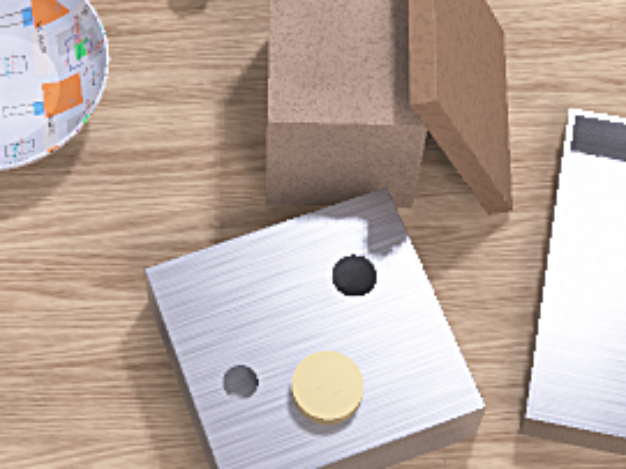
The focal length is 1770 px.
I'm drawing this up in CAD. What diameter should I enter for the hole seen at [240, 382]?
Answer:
~0.6 in
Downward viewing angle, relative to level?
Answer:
~66°
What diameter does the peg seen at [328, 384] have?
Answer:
~1.2 in
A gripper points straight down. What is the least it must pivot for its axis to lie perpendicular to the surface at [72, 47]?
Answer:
~38°
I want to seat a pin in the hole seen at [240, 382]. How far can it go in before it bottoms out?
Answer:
~0.5 in
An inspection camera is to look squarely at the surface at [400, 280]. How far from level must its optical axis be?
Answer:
~90°
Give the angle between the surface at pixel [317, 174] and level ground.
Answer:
~90°
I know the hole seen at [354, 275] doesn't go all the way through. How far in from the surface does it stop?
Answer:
~1.4 in
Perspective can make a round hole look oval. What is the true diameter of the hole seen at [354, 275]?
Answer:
~0.8 in
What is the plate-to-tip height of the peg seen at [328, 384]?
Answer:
~0.3 in
